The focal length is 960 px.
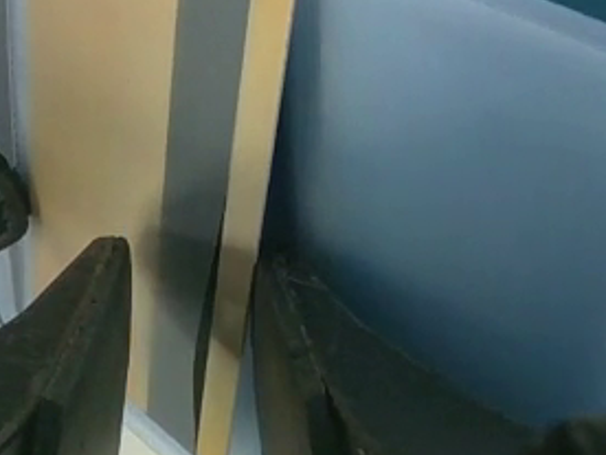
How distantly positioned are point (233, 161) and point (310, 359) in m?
0.04

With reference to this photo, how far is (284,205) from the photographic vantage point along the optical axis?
136 millimetres

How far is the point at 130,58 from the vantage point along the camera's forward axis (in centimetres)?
14.0

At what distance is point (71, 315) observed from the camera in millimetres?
107

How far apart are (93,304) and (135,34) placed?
0.04m

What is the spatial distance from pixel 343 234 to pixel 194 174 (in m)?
0.03

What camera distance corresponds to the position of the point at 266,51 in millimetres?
121

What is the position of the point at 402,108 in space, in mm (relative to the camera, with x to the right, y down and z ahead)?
(12, -14, 116)

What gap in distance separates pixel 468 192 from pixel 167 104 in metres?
0.05

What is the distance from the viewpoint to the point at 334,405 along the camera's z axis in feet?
0.28

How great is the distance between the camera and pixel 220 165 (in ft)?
0.44

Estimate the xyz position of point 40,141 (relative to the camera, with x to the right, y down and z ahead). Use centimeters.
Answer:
(-4.6, -1.5, 16.4)

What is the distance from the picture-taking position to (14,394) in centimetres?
8.4

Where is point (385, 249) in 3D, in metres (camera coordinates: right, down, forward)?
(0.010, 0.003, 0.125)

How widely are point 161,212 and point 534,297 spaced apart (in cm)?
6.0

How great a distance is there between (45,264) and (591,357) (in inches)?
4.08

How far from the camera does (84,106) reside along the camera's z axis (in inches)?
5.96

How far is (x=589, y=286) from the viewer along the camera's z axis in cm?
10.7
